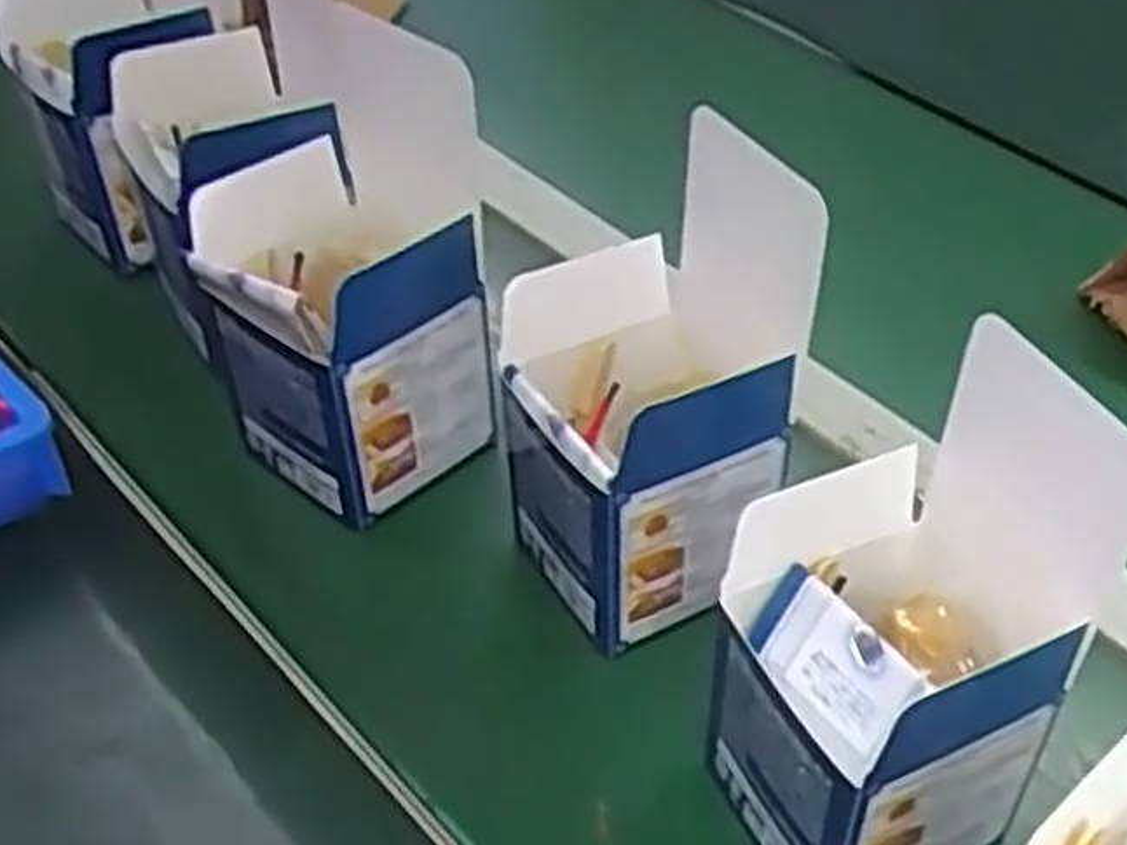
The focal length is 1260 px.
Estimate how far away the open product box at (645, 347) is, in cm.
47.5
